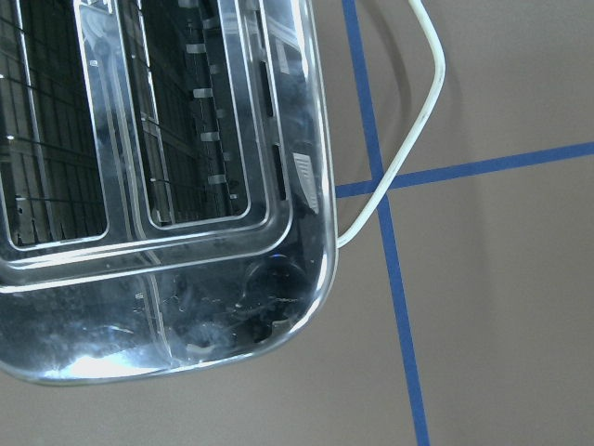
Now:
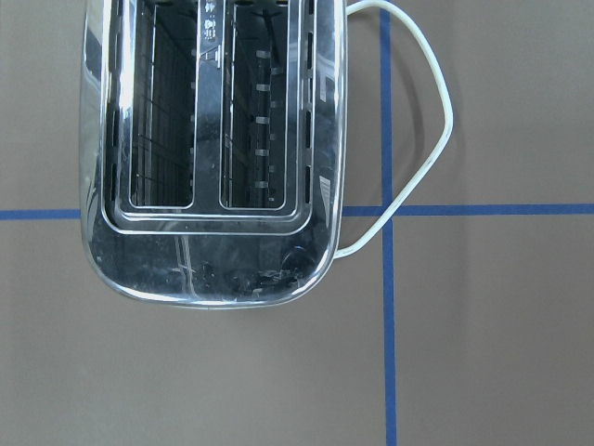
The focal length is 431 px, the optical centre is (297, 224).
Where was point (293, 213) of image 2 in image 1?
[265, 218]
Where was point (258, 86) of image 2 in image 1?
[189, 48]
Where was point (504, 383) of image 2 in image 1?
[547, 365]
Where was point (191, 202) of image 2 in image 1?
[107, 227]
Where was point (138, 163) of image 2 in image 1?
[20, 180]
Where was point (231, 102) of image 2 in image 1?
[147, 69]
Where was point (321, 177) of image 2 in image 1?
[296, 155]
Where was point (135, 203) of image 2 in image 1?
[21, 243]
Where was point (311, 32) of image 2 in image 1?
out of view
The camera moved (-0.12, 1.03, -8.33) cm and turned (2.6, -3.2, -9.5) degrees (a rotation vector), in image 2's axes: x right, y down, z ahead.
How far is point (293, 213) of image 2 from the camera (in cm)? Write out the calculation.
In image 1: (265, 218)
Lens distortion: small
Without the rotation = (265, 218) rotated by (-2.6, 3.2, 9.5) degrees = (289, 234)
Parallax in y = 234 - 213 = 21 px
Pixels from centre = 234 - 224 = 10 px
Depth = (focal length · move down - pixels from centre · move ahead) / parallax = (431 · 1.03 - 10 · (-8.33)) / 21 = (443.93 - (-83.3)) / 21 = 527.23 / 21 = 25.1 cm
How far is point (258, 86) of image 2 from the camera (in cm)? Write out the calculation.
In image 1: (189, 48)
Lens distortion: small
Without the rotation = (189, 48) rotated by (-2.6, 3.2, 9.5) degrees = (244, 59)
Parallax in y = 59 - 86 = -27 px
Pixels from centre = 59 - 224 = -165 px
Depth = (focal length · move down - pixels from centre · move ahead) / parallax = (431 · 1.03 - (-165) · (-8.33)) / (-27) = (443.93 - 1374.45) / (-27) = -930.52 / (-27) = 34.5 cm
